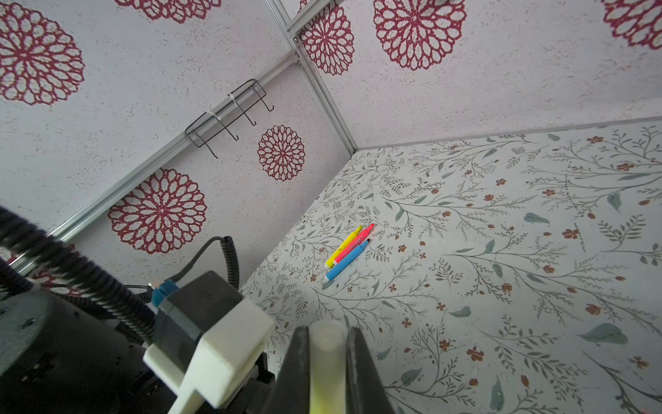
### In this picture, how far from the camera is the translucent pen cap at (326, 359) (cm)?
Depth: 7.7 cm.

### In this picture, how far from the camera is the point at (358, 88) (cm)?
Depth: 74.8 cm.

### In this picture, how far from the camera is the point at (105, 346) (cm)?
Depth: 15.1 cm.

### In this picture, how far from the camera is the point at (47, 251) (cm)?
Depth: 8.8 cm.

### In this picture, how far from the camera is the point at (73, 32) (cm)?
Depth: 49.0 cm.

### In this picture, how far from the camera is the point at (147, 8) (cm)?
Depth: 55.5 cm.

